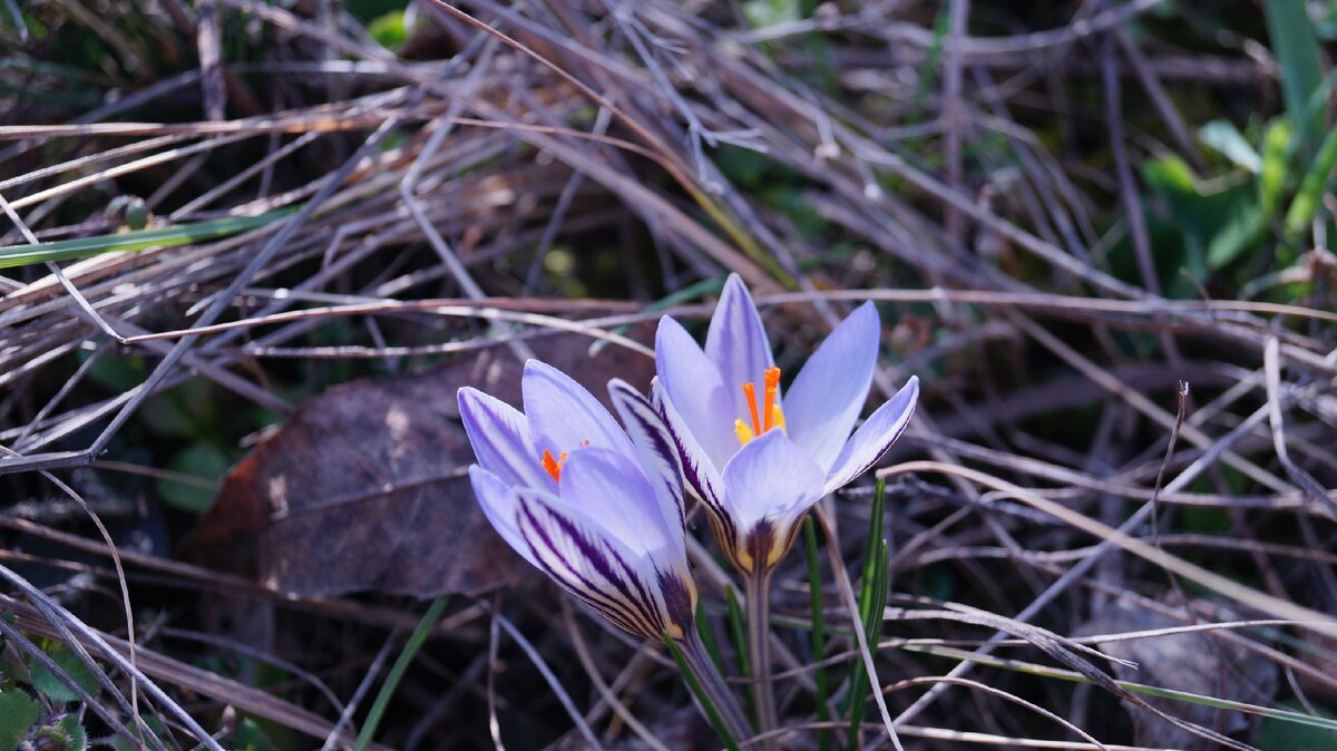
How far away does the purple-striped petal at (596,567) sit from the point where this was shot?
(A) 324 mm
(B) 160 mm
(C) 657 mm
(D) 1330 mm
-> (B) 160 mm
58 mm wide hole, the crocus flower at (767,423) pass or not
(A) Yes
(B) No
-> (A) Yes
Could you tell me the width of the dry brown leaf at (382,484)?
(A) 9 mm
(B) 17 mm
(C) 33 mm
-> (C) 33 mm
